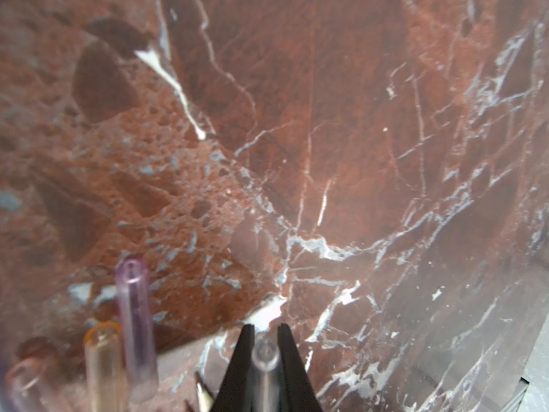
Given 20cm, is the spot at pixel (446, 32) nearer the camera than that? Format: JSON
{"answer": true}
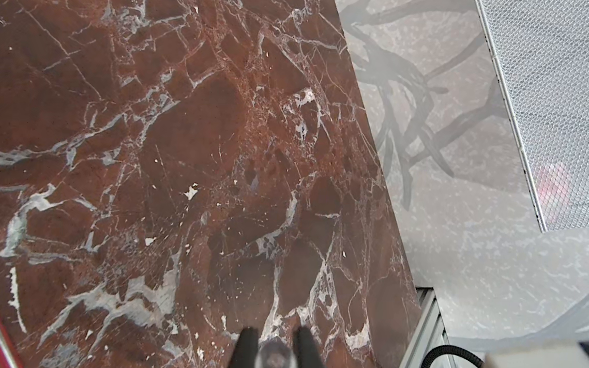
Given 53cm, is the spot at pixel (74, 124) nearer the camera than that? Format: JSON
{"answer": true}
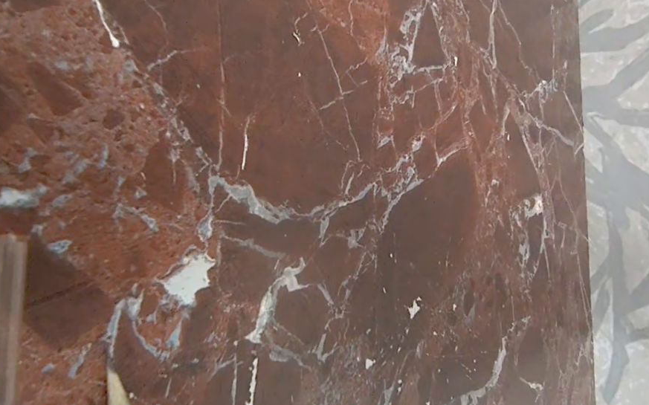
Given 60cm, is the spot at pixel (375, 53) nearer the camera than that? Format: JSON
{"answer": true}
